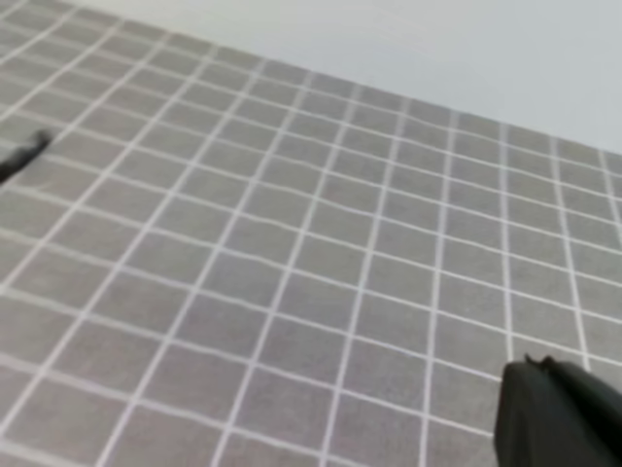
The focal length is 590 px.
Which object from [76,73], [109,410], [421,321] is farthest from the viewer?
[76,73]

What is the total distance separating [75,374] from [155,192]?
15.2 cm

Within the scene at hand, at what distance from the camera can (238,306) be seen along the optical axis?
1.206ft

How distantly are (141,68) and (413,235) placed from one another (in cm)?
28.6

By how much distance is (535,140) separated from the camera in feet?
1.875

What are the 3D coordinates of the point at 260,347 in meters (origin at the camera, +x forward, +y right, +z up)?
(0.350, -0.024, -0.057)

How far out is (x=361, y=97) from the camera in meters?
0.577

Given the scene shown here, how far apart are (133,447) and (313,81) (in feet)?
1.322

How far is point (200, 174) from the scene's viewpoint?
446 mm

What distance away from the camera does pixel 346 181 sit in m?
0.476

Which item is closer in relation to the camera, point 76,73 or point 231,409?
point 231,409

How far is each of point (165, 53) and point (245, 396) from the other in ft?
1.207

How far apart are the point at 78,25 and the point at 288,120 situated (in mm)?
223

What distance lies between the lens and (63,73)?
1.624 ft

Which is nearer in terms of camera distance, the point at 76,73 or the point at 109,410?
the point at 109,410

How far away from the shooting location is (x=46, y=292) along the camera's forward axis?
0.343m

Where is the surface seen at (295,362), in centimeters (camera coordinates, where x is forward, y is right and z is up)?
(34.9, -0.3, -6.6)

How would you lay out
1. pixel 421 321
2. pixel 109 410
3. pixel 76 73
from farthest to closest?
pixel 76 73
pixel 421 321
pixel 109 410

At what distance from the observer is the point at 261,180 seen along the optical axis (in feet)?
1.498

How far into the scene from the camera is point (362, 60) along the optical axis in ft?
1.770

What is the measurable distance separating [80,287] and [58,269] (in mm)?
19

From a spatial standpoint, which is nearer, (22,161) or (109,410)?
(109,410)

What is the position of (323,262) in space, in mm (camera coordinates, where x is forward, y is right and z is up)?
(410, 16, -8)
